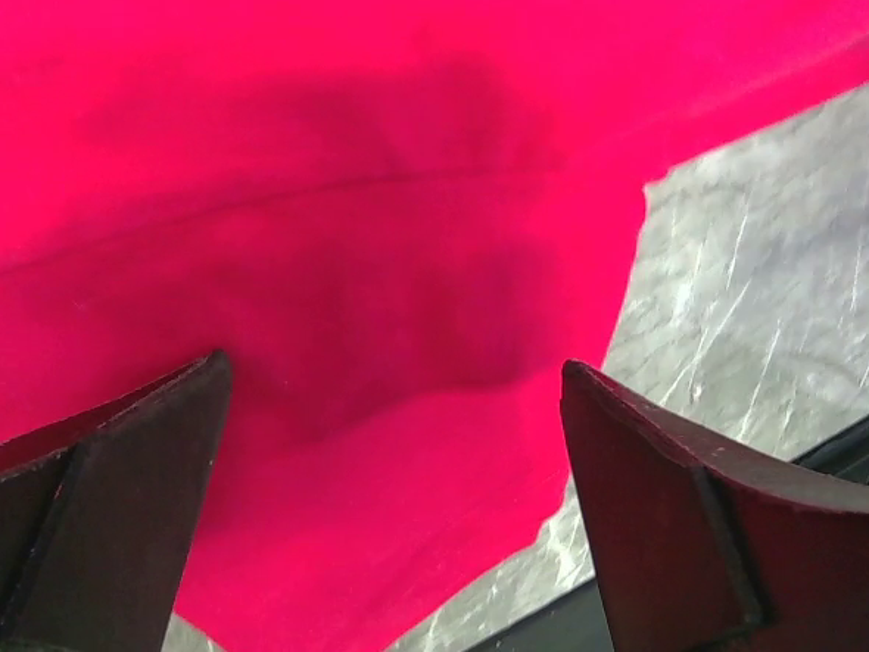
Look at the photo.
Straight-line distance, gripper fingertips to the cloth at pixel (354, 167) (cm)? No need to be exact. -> 5cm
